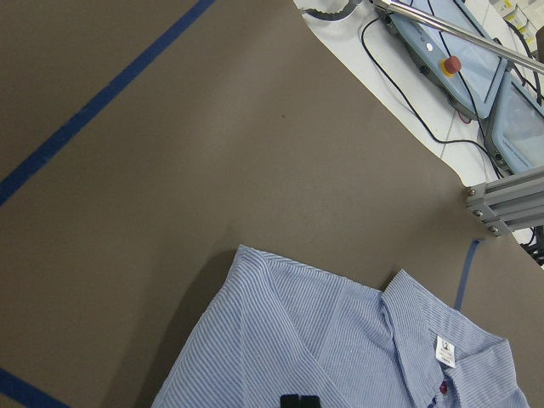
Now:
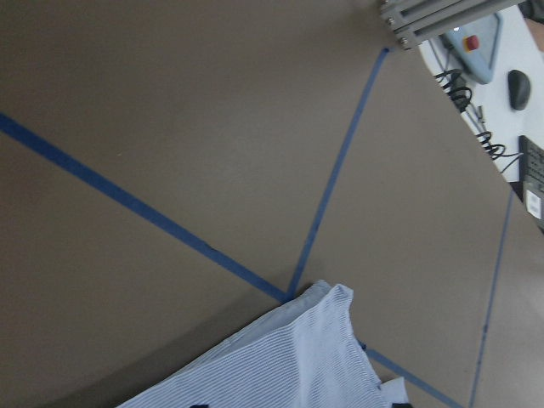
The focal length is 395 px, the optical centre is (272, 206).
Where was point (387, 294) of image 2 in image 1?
out of view
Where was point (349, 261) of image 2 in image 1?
out of view
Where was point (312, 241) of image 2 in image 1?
out of view
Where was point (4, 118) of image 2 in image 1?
out of view
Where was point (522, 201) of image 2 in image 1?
out of view
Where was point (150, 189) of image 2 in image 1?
out of view
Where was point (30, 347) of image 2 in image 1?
out of view
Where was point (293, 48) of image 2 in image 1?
[384, 268]
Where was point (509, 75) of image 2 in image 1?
out of view
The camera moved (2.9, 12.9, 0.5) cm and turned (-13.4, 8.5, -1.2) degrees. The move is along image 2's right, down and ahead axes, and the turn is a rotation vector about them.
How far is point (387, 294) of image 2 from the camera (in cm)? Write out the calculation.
Match in image 1: out of view, so can't triangulate
Estimated depth: about 45.8 cm
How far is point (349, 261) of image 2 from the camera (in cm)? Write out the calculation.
Match in image 1: out of view, so can't triangulate
Estimated depth: about 42.4 cm
